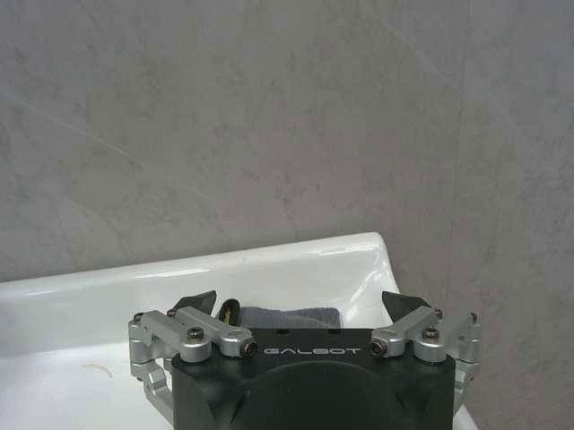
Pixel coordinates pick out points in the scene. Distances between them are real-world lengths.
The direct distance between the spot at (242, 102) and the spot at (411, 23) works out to 140mm.
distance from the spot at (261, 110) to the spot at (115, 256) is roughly 189mm
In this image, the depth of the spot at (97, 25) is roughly 245mm.
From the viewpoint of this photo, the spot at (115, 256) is 323mm away.
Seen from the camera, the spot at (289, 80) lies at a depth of 271mm.
